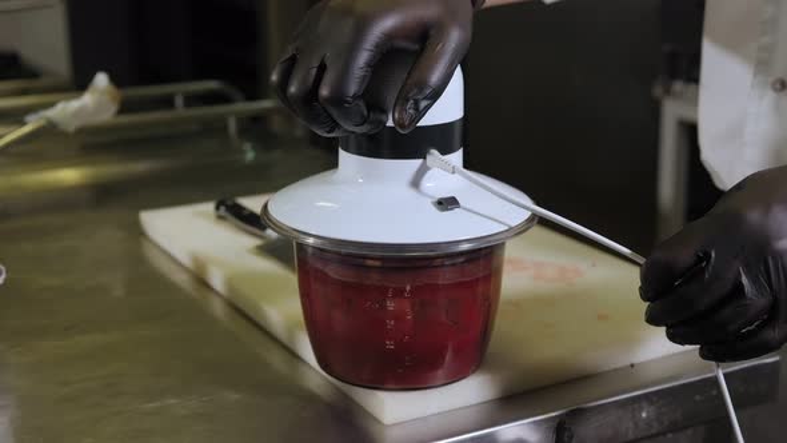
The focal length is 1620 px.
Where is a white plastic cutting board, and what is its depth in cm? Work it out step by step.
Position in the image: (528, 332)
Endpoints: (144, 228), (680, 348)
Apparent size = √((680 − 144)² + (348 − 228)²) = 549 px
Physical size ≈ 42.7 cm
Depth = focal length × physical size / apparent size = 1620 × 42.7 / 549 = 126.0 cm
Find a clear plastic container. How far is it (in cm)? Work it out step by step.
Position in the image: (400, 315)
Endpoints: (304, 315), (494, 315)
Apparent size = 494 − 304 = 190 px
Physical size ≈ 12.7 cm
Depth = focal length × physical size / apparent size = 1620 × 12.7 / 190 = 108.3 cm
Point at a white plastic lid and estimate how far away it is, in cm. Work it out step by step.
Position in the image: (394, 210)
Endpoints: (266, 204), (532, 218)
Apparent size = √((532 − 266)² + (218 − 204)²) = 266 px
Physical size ≈ 17.6 cm
Depth = focal length × physical size / apparent size = 1620 × 17.6 / 266 = 107.2 cm
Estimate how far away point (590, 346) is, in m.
1.18
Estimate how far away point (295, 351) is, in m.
1.20
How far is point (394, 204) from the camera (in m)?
1.06
